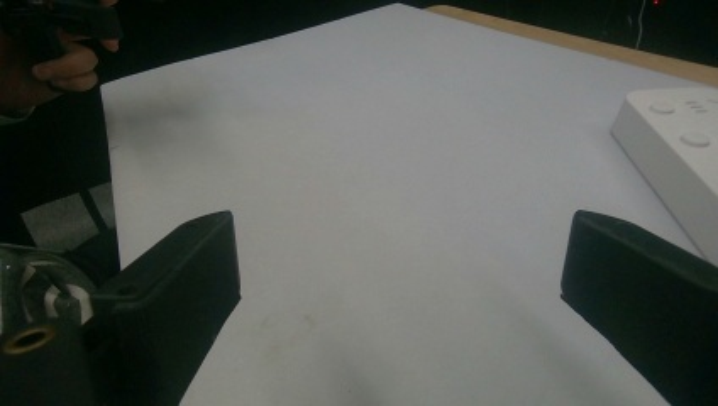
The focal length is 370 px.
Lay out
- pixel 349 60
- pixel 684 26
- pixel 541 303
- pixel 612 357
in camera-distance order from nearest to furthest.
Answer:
pixel 612 357
pixel 541 303
pixel 349 60
pixel 684 26

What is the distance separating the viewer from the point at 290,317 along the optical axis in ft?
0.647

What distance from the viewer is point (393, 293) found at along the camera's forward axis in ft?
0.667

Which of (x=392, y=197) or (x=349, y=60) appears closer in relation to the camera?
(x=392, y=197)

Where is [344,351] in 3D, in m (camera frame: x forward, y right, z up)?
(0.180, -0.007, -0.073)

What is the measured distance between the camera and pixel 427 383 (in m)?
0.166

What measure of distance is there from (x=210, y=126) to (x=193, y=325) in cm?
34.3

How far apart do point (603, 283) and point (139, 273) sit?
95 mm

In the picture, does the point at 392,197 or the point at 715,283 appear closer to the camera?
the point at 715,283

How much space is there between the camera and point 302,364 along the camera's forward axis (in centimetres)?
17.7

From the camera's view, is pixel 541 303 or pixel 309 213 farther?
pixel 309 213

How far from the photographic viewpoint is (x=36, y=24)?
0.280 metres

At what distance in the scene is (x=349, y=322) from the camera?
7.55 inches

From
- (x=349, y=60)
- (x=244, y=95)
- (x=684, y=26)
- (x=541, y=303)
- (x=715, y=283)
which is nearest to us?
(x=715, y=283)

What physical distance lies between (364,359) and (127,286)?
0.449 ft

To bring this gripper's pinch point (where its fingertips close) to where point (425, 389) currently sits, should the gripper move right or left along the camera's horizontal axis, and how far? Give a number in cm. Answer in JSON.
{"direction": "right", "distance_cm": 2.1}

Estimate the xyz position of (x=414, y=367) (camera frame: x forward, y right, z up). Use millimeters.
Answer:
(171, 26, -77)

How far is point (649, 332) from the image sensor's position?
0.235 ft

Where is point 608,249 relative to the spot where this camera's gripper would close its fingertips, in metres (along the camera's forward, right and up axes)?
(-0.032, 0.046, -0.004)

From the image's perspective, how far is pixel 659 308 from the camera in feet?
0.228

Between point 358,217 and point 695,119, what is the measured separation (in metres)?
0.236

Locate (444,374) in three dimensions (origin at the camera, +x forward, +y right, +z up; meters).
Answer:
(0.168, 0.039, -0.079)

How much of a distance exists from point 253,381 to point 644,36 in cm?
213.3

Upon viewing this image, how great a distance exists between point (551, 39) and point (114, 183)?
0.540 metres

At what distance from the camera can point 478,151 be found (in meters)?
0.297

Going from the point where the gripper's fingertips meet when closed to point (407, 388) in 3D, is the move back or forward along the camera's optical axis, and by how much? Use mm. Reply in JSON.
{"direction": "forward", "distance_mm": 52}

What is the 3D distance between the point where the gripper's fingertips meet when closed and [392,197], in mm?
154
